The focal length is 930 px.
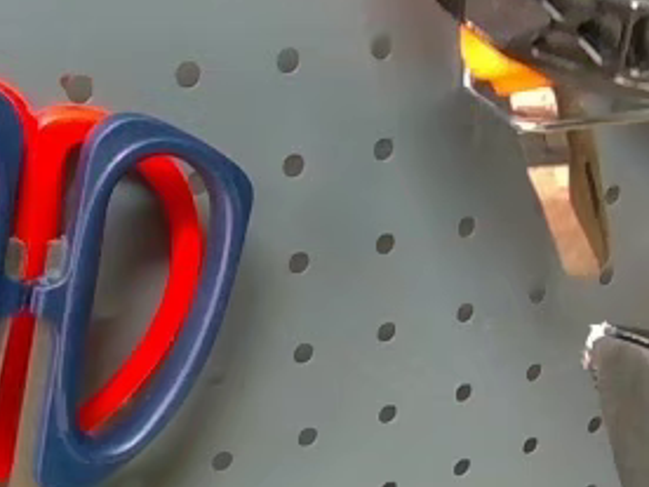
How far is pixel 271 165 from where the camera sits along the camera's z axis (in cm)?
23.1

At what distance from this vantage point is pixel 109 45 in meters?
0.204

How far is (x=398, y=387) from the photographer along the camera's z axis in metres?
0.270

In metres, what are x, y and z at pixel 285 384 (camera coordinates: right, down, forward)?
(-0.011, 0.038, 0.250)

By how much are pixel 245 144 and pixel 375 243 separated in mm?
48

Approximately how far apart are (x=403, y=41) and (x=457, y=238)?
5.8cm

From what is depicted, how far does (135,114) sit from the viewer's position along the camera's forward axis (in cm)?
19.5

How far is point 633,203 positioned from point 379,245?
0.286 feet

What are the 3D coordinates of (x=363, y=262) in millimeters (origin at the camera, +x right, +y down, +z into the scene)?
(10, 5, 251)

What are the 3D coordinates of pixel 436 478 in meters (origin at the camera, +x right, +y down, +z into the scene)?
(0.034, 0.073, 0.289)

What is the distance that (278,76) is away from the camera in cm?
22.6

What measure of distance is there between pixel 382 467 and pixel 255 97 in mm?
119

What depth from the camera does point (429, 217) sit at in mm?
258

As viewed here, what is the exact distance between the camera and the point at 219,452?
24.6cm

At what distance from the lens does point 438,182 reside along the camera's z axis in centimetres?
25.6

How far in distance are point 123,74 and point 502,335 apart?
14.0cm

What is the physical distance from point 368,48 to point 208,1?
44mm

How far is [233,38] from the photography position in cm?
21.8
